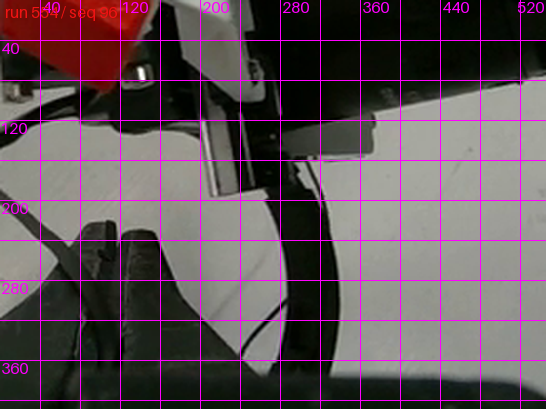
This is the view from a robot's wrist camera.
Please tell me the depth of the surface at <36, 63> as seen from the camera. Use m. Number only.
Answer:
0.11
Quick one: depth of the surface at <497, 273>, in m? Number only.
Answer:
0.48
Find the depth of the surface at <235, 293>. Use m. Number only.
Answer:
0.44
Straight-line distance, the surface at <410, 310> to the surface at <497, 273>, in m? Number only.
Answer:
0.06
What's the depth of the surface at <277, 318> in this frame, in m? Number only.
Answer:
0.44
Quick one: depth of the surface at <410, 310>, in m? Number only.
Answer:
0.46
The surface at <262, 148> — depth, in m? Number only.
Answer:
0.18
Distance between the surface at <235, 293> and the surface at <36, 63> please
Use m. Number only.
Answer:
0.33
